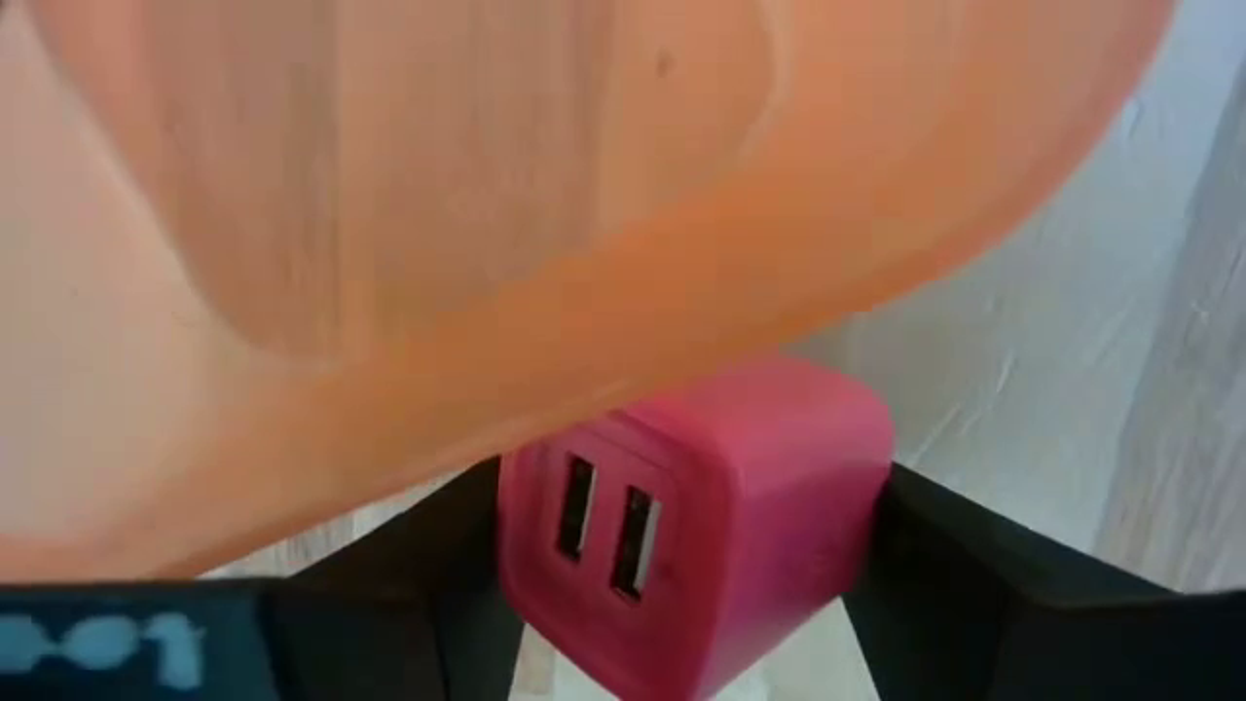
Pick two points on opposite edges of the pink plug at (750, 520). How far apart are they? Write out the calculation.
Real size ≈ 5.2 cm
Endpoints: (517, 608), (889, 468)
Apparent size = sqrt((889 - 517)^2 + (608 - 468)^2) = 397 px
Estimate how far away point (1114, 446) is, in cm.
10.4
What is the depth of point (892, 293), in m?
0.101
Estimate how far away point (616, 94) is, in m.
0.096
